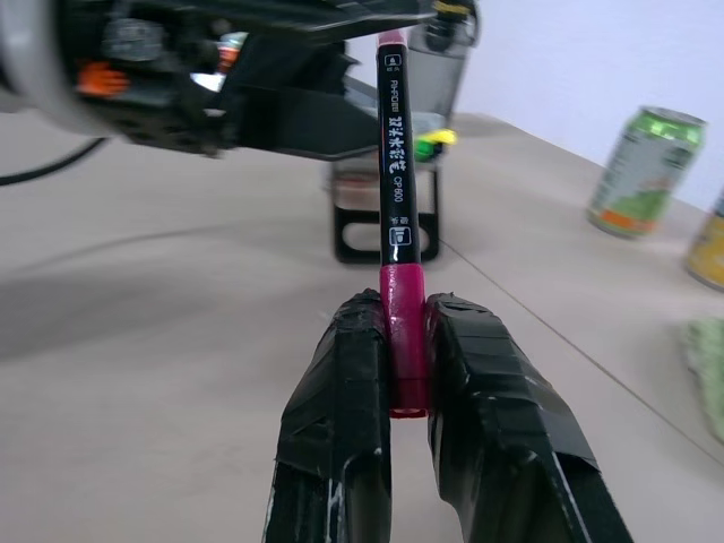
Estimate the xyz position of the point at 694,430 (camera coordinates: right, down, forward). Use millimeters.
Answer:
(165, 77, 216)

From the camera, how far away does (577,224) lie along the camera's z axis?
412 millimetres

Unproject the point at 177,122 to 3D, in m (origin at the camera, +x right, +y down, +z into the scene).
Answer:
(-0.054, -0.045, 0.133)

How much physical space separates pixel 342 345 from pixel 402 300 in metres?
0.02

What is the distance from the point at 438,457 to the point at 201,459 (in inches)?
4.95

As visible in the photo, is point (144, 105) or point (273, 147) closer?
point (144, 105)

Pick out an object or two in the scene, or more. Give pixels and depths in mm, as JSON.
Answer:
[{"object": "pen", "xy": [396, 170], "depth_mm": 108}]

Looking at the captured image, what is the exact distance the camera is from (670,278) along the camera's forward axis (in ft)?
1.14

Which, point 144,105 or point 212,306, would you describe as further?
point 212,306

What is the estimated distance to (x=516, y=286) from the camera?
305 millimetres

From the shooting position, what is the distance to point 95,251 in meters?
0.27

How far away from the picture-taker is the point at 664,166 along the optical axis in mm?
357

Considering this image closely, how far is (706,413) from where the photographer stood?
0.23m

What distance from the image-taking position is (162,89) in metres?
0.12

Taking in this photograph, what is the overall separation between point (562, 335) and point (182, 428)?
0.21m

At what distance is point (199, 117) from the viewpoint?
0.460 ft

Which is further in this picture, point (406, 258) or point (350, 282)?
point (350, 282)

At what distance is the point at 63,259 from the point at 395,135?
0.24 metres
